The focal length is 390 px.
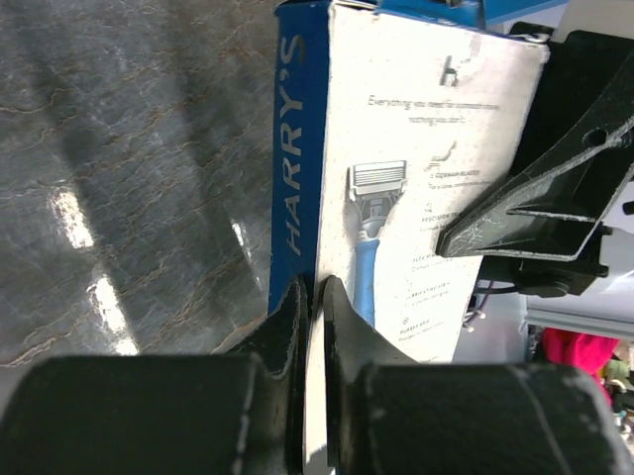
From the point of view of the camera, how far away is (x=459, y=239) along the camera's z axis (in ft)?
0.578

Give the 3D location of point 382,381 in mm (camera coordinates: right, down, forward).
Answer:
(5, 12, 32)

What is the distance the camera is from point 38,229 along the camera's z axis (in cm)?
16.1

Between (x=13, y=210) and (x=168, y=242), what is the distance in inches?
2.68

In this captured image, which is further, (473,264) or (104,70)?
(473,264)

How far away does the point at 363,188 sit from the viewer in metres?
0.137

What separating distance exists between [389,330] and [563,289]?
32.3cm

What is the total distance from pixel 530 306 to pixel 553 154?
0.729 metres

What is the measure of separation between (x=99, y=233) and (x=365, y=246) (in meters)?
0.124

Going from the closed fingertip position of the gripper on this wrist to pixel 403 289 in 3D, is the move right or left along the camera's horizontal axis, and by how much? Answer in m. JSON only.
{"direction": "right", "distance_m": 0.039}

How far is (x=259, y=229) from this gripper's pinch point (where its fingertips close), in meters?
0.113

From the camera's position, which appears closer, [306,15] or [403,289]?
[306,15]

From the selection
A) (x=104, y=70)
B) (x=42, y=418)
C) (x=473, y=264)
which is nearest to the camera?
(x=42, y=418)

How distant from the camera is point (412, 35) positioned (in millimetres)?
121

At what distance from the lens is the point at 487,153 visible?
173 millimetres

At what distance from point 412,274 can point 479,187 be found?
5.2cm

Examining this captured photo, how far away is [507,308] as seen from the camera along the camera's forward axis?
0.692 meters

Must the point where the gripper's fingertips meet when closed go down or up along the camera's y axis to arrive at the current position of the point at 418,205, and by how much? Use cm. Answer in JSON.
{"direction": "up", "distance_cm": 3.3}

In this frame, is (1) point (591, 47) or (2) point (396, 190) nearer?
(2) point (396, 190)

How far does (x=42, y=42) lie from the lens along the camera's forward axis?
0.524 feet

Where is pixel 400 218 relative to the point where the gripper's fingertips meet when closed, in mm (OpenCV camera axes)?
(33, -27, 8)

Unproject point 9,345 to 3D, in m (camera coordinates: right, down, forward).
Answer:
(-0.127, 0.043, 0.156)

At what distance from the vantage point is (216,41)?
222 mm

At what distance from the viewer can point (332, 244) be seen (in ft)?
0.447

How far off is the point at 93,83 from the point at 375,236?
0.475ft

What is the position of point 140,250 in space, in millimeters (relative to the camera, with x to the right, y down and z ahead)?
(-92, 6, 194)

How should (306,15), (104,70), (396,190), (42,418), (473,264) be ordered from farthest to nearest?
(473,264)
(104,70)
(396,190)
(306,15)
(42,418)
